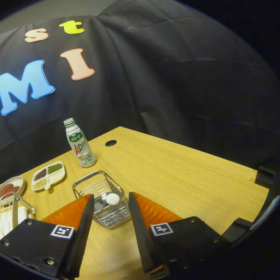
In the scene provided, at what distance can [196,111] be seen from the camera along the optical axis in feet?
2.35

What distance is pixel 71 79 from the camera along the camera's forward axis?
630 millimetres

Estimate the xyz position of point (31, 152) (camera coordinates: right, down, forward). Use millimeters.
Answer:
(-612, 77, 533)

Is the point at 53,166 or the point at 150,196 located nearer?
the point at 150,196

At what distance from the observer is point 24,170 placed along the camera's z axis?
499 mm

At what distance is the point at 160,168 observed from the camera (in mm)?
345

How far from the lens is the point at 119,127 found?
2.490 ft

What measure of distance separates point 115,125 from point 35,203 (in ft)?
2.39

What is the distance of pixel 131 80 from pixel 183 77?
0.35m

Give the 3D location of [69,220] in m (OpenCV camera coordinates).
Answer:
(-0.051, 0.074, 0.070)

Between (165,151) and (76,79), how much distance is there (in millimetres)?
714

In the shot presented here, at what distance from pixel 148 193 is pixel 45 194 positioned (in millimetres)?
329

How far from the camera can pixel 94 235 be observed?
17.2cm

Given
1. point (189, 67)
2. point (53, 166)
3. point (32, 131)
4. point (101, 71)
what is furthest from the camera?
point (101, 71)

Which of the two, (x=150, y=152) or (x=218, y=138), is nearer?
(x=150, y=152)

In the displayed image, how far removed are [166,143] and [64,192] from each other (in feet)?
1.30

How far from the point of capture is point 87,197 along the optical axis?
0.12m

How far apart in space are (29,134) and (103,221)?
68.3cm

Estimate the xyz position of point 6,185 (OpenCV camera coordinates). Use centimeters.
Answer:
(-58.5, 23.8, 29.2)

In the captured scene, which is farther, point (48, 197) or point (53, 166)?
point (53, 166)

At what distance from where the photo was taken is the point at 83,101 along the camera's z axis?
70.7 centimetres

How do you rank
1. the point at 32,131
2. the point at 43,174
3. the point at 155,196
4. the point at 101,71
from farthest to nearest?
the point at 101,71
the point at 32,131
the point at 43,174
the point at 155,196

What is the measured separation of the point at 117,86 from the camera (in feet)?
2.67
